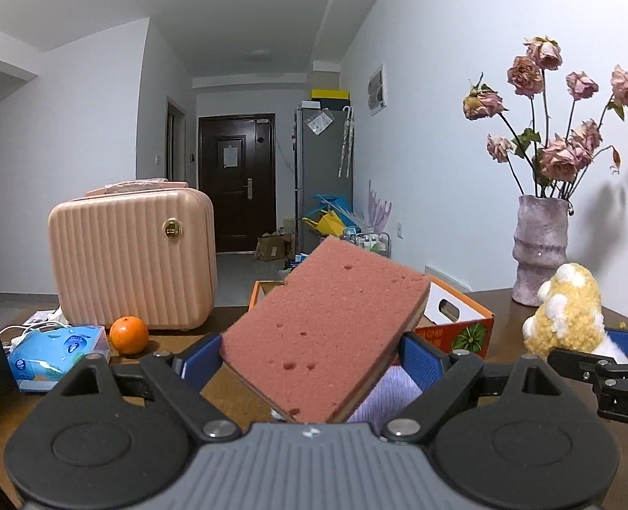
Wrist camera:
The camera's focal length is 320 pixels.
<question>Compute the depth of the spot at pixel x=239, y=186 in camera coordinates. Use a full sentence.</question>
<answer>By my estimate, the spot at pixel x=239, y=186 is 15 feet from the camera.</answer>
<question>Please determine whether the spot at pixel x=243, y=372 is closer to the camera than the spot at pixel x=209, y=4. Yes or no?</question>
<answer>Yes</answer>
<question>Estimate how far from the lens the spot at pixel x=177, y=20 is. Tell me briefly.</question>
<answer>The depth of the spot at pixel x=177, y=20 is 7 feet.</answer>
<question>Please compute the straight-line distance between the spot at pixel x=99, y=53 and the spot at pixel x=177, y=20. Use a full sentence.</question>
<answer>The distance from the spot at pixel x=99, y=53 to the spot at pixel x=177, y=20 is 3 feet.</answer>
<question>Tell me the distance from the viewpoint to the spot at pixel x=384, y=107. Use a full sentence.</question>
<answer>The distance between the camera and the spot at pixel x=384, y=107 comes out to 7 feet.</answer>
<question>The spot at pixel x=406, y=198 is less than 3 feet from camera, true? Yes or no?</question>
<answer>No</answer>
<question>Estimate how far from the lens the spot at pixel x=99, y=53 is. Use a full sentence.</question>
<answer>Along the camera's viewing axis, the spot at pixel x=99, y=53 is 7 feet out.</answer>
